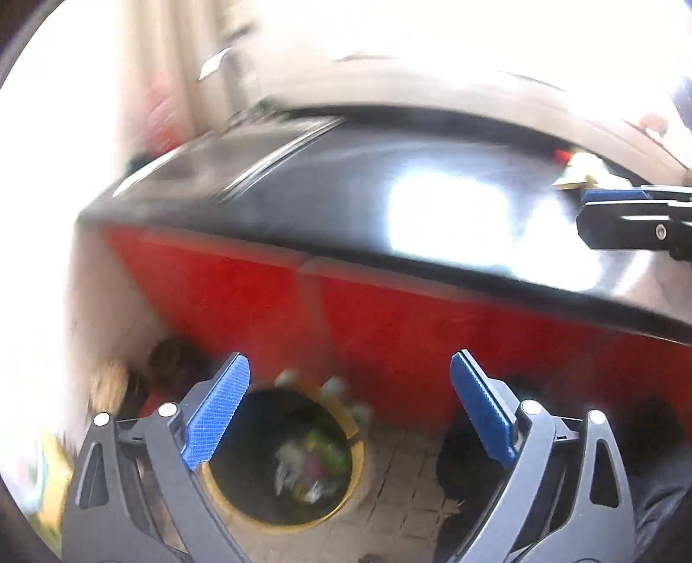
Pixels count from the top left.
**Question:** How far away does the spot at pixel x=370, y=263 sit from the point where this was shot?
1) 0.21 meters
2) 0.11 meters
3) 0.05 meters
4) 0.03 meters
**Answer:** 1

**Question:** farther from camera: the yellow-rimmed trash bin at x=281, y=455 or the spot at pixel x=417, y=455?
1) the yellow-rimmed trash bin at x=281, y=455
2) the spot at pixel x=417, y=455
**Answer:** 2

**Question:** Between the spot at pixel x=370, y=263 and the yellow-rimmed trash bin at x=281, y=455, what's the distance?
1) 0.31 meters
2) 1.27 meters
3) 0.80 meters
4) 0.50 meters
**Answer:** 4

